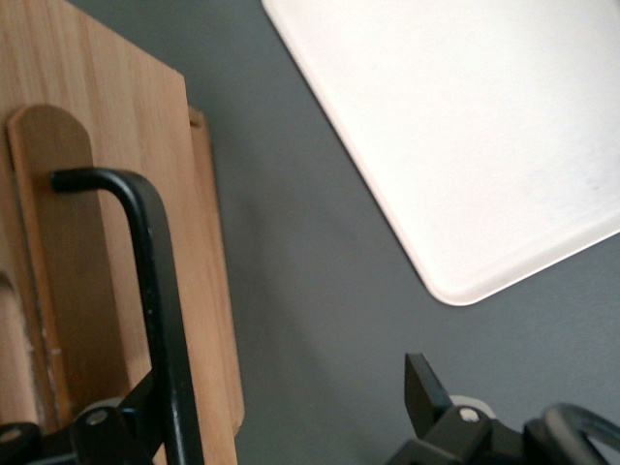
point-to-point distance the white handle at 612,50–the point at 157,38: White handle not visible
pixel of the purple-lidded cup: Not in frame
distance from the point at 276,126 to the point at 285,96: 3.1cm
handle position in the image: 160,292
